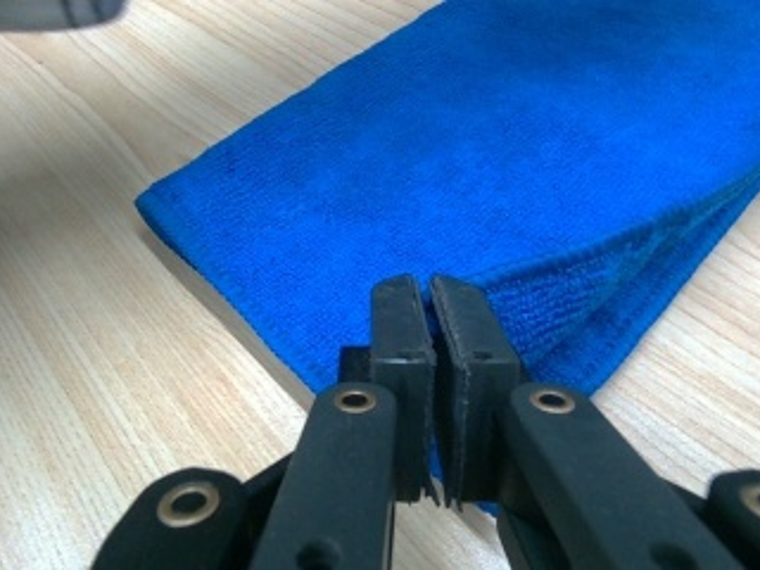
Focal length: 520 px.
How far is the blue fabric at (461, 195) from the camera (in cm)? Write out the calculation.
True size ≈ 20.1 cm
Endpoints: (141, 195), (751, 195)
Size in the image = 751 - 141 = 610 px
Distance from the camera = focal length * true size / size in the image = 520 * 20.1 / 610 = 17.1 cm
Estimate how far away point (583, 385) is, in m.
0.118
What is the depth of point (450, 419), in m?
0.079
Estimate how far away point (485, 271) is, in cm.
14.4
